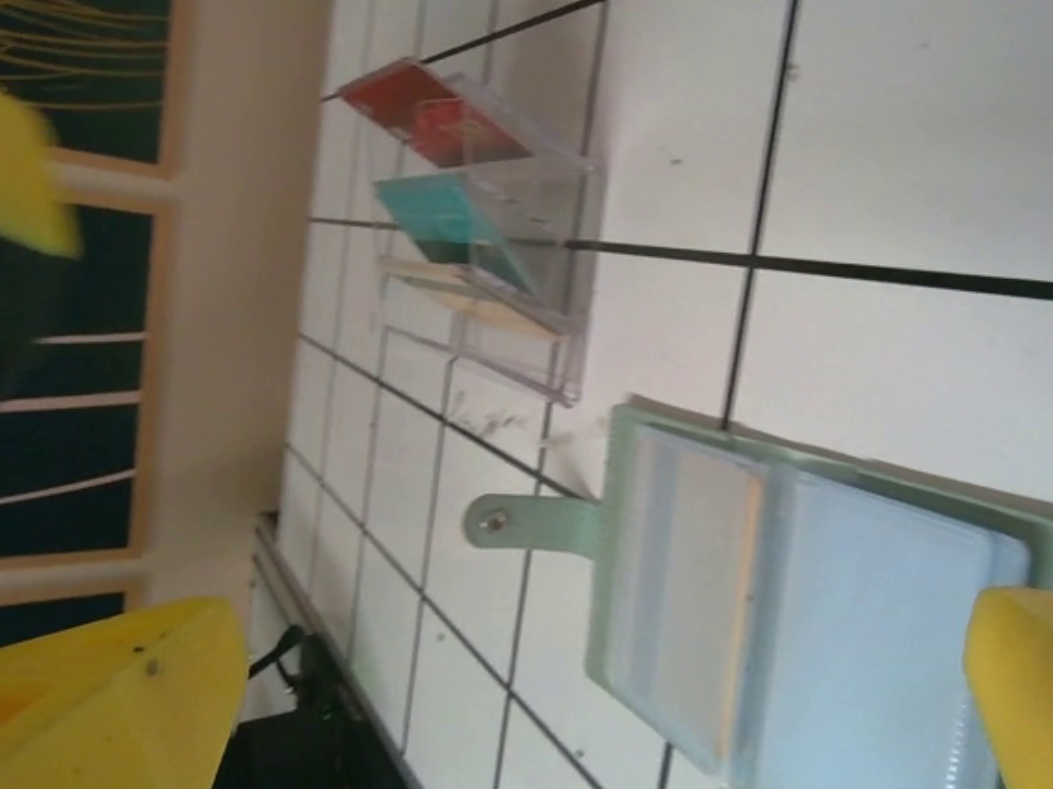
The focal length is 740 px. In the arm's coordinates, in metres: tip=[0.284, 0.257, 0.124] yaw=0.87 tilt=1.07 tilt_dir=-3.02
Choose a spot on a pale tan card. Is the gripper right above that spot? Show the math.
Pale tan card: pixel (483, 307)
Spot straight below the gripper: (1017, 565)
Offset right in the picture ≈ -0.176 m
Offset up in the picture ≈ 0.091 m
Picture right, in the arm's axes = (cos(yaw), sin(yaw)) = (cos(0.87), sin(0.87)) = (0.645, 0.764)
Picture up, in the arm's axes = (-sin(yaw), cos(yaw)) = (-0.764, 0.645)
Move = offset right × picture right + offset up × picture up = -0.176 × (0.645, 0.764) + 0.091 × (-0.764, 0.645) = (-0.183, -0.076) m
New position = tip + move = (0.284, 0.257) + (-0.183, -0.076) = (0.101, 0.181) m
Distance to move = √((-0.183)² + (-0.076)²) = 0.198 m
Lined up (within 0.02 m)? 0.198 ≥ 0.02, so no
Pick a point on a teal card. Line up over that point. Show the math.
Teal card: pixel (439, 214)
Spot straight below the gripper: (1017, 565)
Offset right in the picture ≈ -0.173 m
Offset up in the picture ≈ 0.125 m
Picture right, in the arm's axes = (cos(yaw), sin(yaw)) = (cos(0.87), sin(0.87)) = (0.645, 0.764)
Picture up, in the arm's axes = (-sin(yaw), cos(yaw)) = (-0.764, 0.645)
Move = offset right × picture right + offset up × picture up = -0.173 × (0.645, 0.764) + 0.125 × (-0.764, 0.645) = (-0.207, -0.052) m
New position = tip + move = (0.284, 0.257) + (-0.207, -0.052) = (0.077, 0.205) m
Distance to move = √((-0.207)² + (-0.052)²) = 0.213 m
Lined up already (within 0.02 m)? 0.213 ≥ 0.02, so no
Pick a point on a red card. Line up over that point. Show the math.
Red card: pixel (409, 106)
Spot straight below the gripper: (1017, 565)
Offset right in the picture ≈ -0.175 m
Offset up in the picture ≈ 0.167 m
Picture right, in the arm's axes = (cos(yaw), sin(yaw)) = (cos(0.87), sin(0.87)) = (0.645, 0.764)
Picture up, in the arm's axes = (-sin(yaw), cos(yaw)) = (-0.764, 0.645)
Move = offset right × picture right + offset up × picture up = -0.175 × (0.645, 0.764) + 0.167 × (-0.764, 0.645) = (-0.240, -0.026) m
New position = tip + move = (0.284, 0.257) + (-0.240, -0.026) = (0.044, 0.231) m
Distance to move = √((-0.240)² + (-0.026)²) = 0.241 m
Lined up already (within 0.02 m)? 0.241 ≥ 0.02, so no
